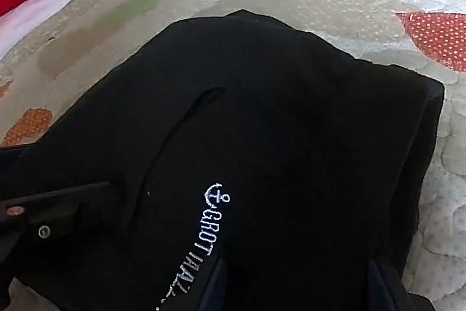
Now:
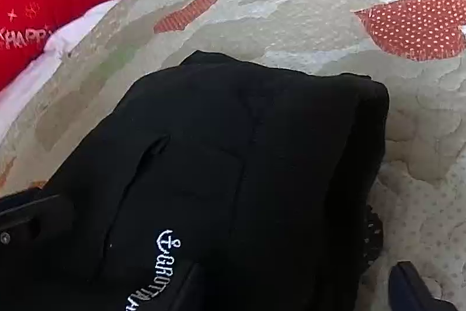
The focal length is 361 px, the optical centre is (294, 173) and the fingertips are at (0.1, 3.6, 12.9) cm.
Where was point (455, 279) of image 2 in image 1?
out of view
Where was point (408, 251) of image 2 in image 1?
[442, 233]
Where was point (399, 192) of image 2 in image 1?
[435, 180]
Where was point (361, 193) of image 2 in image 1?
[417, 177]
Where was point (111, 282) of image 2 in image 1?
[145, 237]
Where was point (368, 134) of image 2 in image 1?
[427, 128]
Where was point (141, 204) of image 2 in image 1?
[186, 153]
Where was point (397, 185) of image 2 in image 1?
[433, 174]
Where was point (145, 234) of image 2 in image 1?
[189, 186]
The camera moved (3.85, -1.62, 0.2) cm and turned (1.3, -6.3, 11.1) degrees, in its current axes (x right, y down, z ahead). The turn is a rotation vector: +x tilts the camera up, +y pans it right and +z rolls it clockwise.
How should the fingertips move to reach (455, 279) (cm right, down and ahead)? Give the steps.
In image 1: out of view, so can't triangulate
Depth by eye ≈ 12.1 cm
Right of the camera ≈ 6.0 cm
Down from the camera ≈ 3.9 cm
Offset = (right, down, depth) - fingertips = (6.0, 3.9, 12.1) - (0.1, 3.6, 12.9) = (5.9, 0.3, -0.8) cm
Would the fingertips close on that exact spot? no
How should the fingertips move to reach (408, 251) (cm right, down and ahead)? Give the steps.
In image 1: (442, 233)
Lens distortion: significant, but it mostly cancels in the depth
With the camera's turn undone = (442, 233) rotated by (-1.3, 6.3, -11.1) degrees = (501, 210)
Parallax in x = 501 - 408 = 93 px
Pixels from centre = 501 - 294 = 207 px
Depth = (focal length · move right - pixels from centre · move ahead) / parallax = (361 · 3.85 - 207 · 0.2) / 93 = (1389.85 - 41.4) / 93 = 1348.45 / 93 = 14.5 cm
Right of the camera ≈ 4.8 cm
Down from the camera ≈ 3.3 cm
Offset = (right, down, depth) - fingertips = (4.8, 3.3, 14.5) - (0.1, 3.6, 12.9) = (4.7, -0.3, 1.6) cm
Would the fingertips close on that exact spot? no
